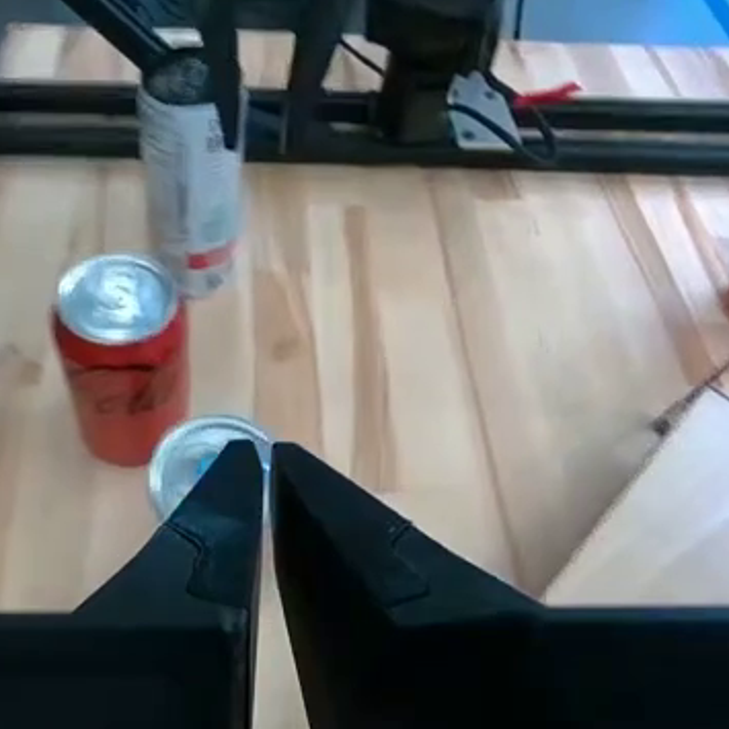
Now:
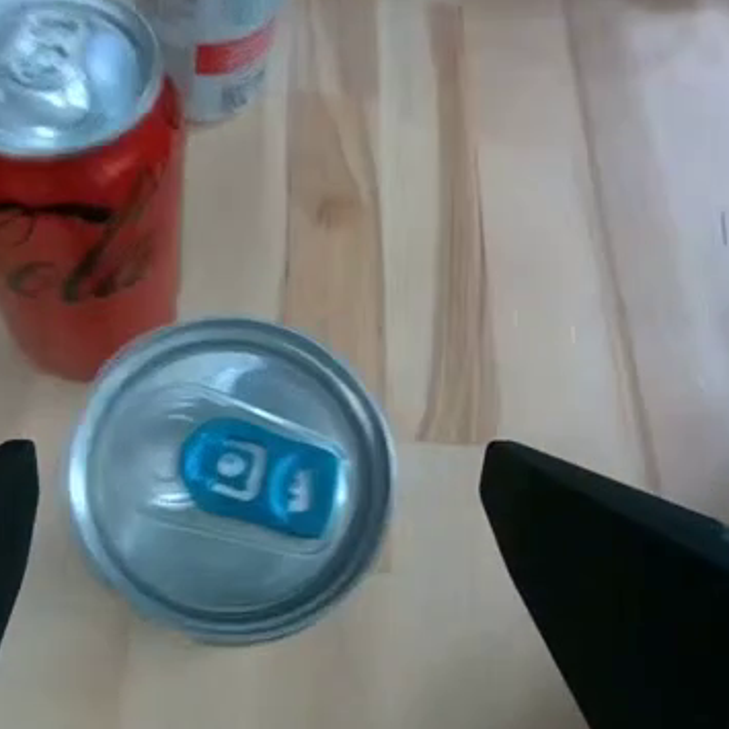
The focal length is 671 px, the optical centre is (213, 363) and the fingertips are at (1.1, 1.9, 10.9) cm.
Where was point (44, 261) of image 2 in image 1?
[117, 394]
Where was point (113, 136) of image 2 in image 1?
[156, 330]
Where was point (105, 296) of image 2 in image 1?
[149, 410]
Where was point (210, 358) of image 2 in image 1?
[214, 432]
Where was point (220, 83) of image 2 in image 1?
[205, 273]
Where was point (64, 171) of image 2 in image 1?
[131, 349]
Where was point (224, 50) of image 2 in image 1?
[206, 255]
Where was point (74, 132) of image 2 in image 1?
[135, 329]
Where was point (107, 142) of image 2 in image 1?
[153, 333]
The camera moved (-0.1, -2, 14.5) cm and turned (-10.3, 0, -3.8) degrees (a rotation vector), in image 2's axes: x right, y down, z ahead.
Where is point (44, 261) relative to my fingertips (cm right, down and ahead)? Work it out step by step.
Same point in image 1: (117, 394)
Lens distortion: small
Corrected for the turn = (117, 394) rotated by (10.3, 0, 3.8) degrees = (118, 266)
Shift in x = 118 - 44 = 74 px
Pixels from centre = 118 - 213 = -95 px
Depth = (focal length · move right - pixels from centre · move ahead) / shift = (671 · (-0.1) - (-95) · 14.5) / 74 = (-67.1 - (-1377.5)) / 74 = 1310.4 / 74 = 17.7 cm
Right of the camera = (x - centre x) · depth / focal length = (44 - 213) · 17.7 / 671 = -4.5 cm
Down from the camera = (y - centre y) · depth / focal length = (261 - 363) · 17.7 / 671 = -2.7 cm
Offset = (right, down, depth) - fingertips = (-4.5, -2.7, 17.7) - (1.1, 1.9, 10.9) = (-5.6, -4.6, 6.8) cm
Between the fingers? no
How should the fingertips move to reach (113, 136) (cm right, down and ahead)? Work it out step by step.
Same point in image 1: (156, 330)
Lens distortion: small
Corrected for the turn = (156, 330) rotated by (10.3, 0, 3.8) degrees = (161, 203)
Shift in y = 203 - 136 = 67 px
Pixels from centre = 203 - 363 = -160 px
Depth = (focal length · move down - pixels from centre · move ahead) / shift = (671 · (-2) - (-160) · 14.5) / 67 = (-1342 - (-2320)) / 67 = 978 / 67 = 14.6 cm
Right of the camera = (x - centre x) · depth / focal length = (113 - 213) · 14.6 / 671 = -2.2 cm
Down from the camera = (y - centre y) · depth / focal length = (136 - 363) · 14.6 / 671 = -4.9 cm
Offset = (right, down, depth) - fingertips = (-2.2, -4.9, 14.6) - (1.1, 1.9, 10.9) = (-3.3, -6.8, 3.7) cm
Between the fingers? no
